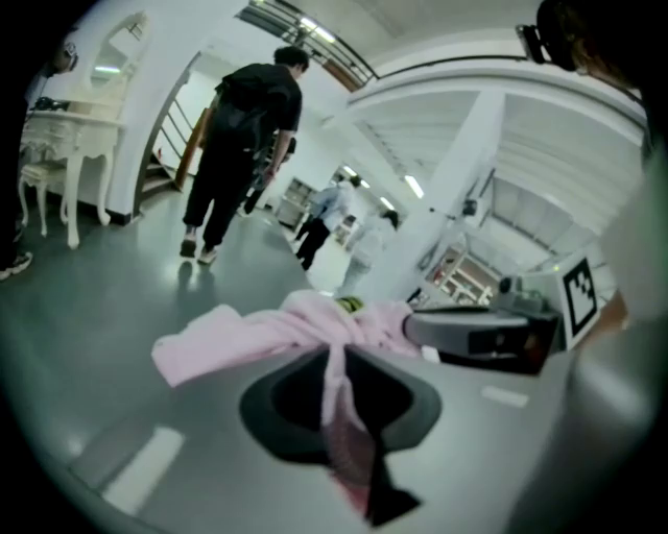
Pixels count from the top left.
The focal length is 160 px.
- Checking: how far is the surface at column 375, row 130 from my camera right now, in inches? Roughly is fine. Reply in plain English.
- Seen from the camera, the surface at column 375, row 130 lies at a depth of 98 in.
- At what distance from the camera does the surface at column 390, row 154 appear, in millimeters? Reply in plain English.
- The range from the camera to the surface at column 390, row 154 is 2984 mm.
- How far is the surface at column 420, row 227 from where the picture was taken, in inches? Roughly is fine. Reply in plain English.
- The distance between the lens and the surface at column 420, row 227 is 33 in.
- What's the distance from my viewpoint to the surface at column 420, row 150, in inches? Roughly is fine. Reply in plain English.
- The distance from the camera to the surface at column 420, row 150 is 89 in.
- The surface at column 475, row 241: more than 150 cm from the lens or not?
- no
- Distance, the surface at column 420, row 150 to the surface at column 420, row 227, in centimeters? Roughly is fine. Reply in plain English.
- The 3D distance between the surface at column 420, row 150 and the surface at column 420, row 227 comes to 258 cm.
